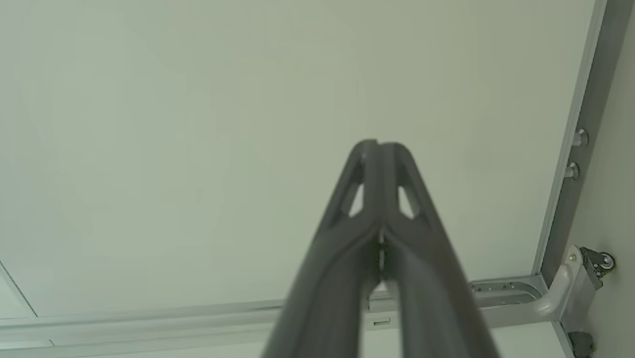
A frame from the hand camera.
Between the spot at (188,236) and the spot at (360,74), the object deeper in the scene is the spot at (188,236).
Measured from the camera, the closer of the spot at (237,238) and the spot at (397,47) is the spot at (397,47).
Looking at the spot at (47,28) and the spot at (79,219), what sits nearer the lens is the spot at (47,28).
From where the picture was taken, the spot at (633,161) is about 31 inches away.
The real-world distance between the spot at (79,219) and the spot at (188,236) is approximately 8 inches.
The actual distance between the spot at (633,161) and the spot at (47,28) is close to 39 inches.
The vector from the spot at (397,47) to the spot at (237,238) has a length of 21 inches.
